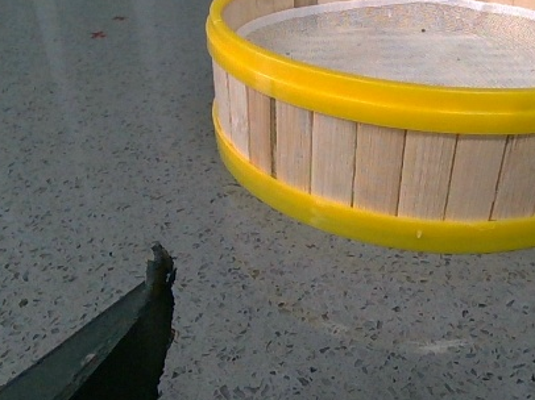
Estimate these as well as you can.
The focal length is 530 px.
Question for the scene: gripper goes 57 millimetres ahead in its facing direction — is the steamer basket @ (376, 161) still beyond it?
Yes.
